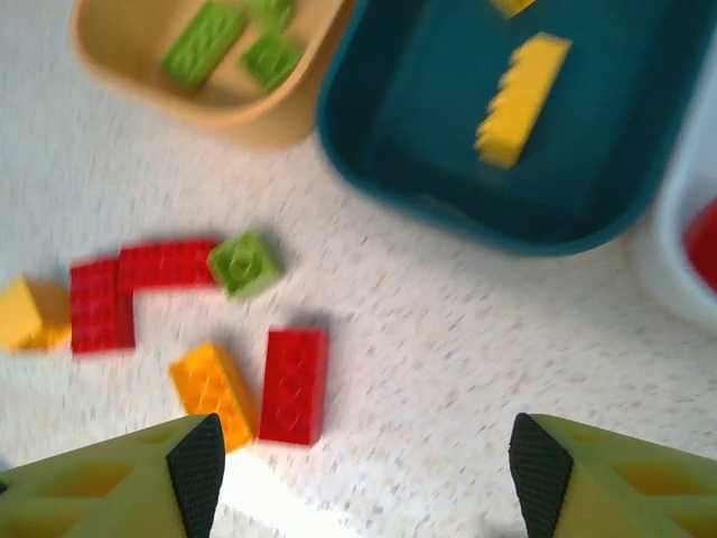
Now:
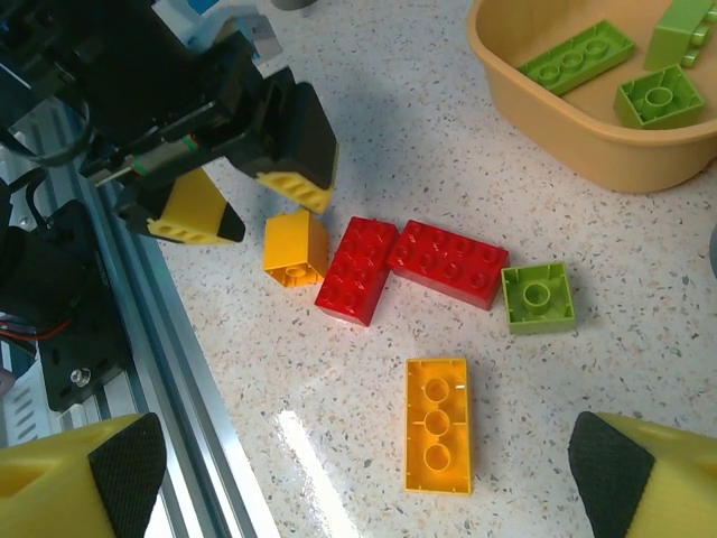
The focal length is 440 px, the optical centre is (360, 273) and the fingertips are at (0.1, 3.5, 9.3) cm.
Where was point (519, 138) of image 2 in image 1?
[191, 128]
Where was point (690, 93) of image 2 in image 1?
[289, 52]
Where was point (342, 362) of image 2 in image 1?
[127, 391]
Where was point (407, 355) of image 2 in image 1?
[176, 358]
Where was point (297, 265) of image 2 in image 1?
[36, 331]
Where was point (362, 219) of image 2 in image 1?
[79, 266]
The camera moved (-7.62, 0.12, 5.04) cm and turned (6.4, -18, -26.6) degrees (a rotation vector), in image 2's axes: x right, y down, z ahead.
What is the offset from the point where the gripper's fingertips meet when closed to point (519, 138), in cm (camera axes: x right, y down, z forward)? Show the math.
Same point in image 1: (191, 128)
Lens distortion: small
Without the rotation = (191, 128) rotated by (-6.4, 18, 26.6) degrees = (400, 160)
Disparity in x = 400 - 519 = -119 px
Pixels from centre = 400 - 360 = 40 px
Depth = (focal length * move right - pixels from centre * move ahead) / disparity = (440 * (-7.62) - 40 * 5.04) / (-119) = (-3352.8 - 201.6) / (-119) = -3554.4 / (-119) = 29.9 cm
Right of the camera = (x - centre x) * depth / focal length = (519 - 360) * 29.9 / 440 = 10.8 cm
Down from the camera = (y - centre y) * depth / focal length = (138 - 273) * 29.9 / 440 = -9.2 cm
Offset = (right, down, depth) - fingertips = (10.8, -9.2, 29.9) - (0.1, 3.5, 9.3) = (10.7, -12.7, 20.6) cm
Would closing now pinch that exact spot? no
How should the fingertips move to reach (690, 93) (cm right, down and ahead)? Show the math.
Same point in image 1: (289, 52)
Lens distortion: small
Without the rotation = (289, 52) rotated by (-6.4, 18, 26.6) degrees = (518, 127)
Disparity in x = 518 - 690 = -172 px
Pixels from centre = 518 - 360 = 158 px
Depth = (focal length * move right - pixels from centre * move ahead) / disparity = (440 * (-7.62) - 158 * 5.04) / (-172) = (-3352.8 - 796.32) / (-172) = -4149.12 / (-172) = 24.1 cm
Right of the camera: about 18.4 cm
Down from the camera: about -10.0 cm
Offset = (right, down, depth) - fingertips = (18.4, -10.0, 24.1) - (0.1, 3.5, 9.3) = (18.3, -13.5, 14.8) cm
Would closing now pinch that exact spot? no
